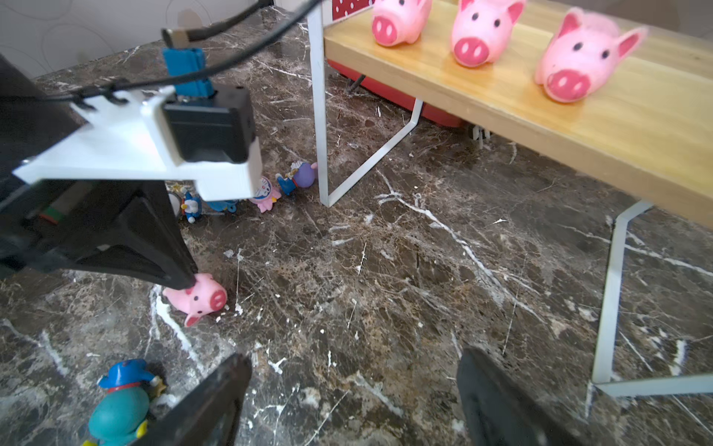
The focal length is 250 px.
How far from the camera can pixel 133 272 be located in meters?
0.166

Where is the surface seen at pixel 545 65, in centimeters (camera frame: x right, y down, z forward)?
(9.5, -7.2, 12.3)

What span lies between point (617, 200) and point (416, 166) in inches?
10.10

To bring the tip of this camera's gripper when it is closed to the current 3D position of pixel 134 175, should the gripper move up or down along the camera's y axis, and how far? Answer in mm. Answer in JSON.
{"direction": "up", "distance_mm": 70}

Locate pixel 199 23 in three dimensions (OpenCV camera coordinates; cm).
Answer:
(-37.9, -44.6, 60.3)

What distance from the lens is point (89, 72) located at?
423 millimetres

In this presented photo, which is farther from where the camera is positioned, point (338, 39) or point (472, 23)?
point (338, 39)

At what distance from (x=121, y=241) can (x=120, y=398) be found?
0.347 feet

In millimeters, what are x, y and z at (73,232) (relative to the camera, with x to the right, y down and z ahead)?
(-126, 5, 111)

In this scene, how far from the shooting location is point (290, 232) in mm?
267

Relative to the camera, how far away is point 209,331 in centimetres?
20.9

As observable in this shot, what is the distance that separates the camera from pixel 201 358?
19.7 cm

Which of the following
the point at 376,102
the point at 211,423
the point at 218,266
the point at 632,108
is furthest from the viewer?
the point at 376,102

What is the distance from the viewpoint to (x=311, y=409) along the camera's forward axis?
0.183 m

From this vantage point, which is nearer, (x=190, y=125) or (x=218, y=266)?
(x=190, y=125)

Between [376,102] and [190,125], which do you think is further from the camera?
[376,102]

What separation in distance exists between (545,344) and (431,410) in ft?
0.383

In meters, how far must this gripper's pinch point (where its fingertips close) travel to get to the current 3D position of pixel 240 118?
0.107

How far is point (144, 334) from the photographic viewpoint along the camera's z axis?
206mm

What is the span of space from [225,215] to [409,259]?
20.3 cm

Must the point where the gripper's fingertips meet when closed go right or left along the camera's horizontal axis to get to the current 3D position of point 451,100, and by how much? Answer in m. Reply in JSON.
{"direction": "right", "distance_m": 0.051}

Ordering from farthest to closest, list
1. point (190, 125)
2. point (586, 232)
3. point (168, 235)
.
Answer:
point (586, 232) → point (168, 235) → point (190, 125)

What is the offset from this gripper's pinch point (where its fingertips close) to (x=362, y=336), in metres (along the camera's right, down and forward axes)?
(0.006, 0.041, 0.117)

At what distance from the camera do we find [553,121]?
0.116 m

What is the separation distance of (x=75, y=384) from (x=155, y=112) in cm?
21.8

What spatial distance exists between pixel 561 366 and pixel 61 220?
13.16 inches

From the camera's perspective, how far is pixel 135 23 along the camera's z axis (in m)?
0.516
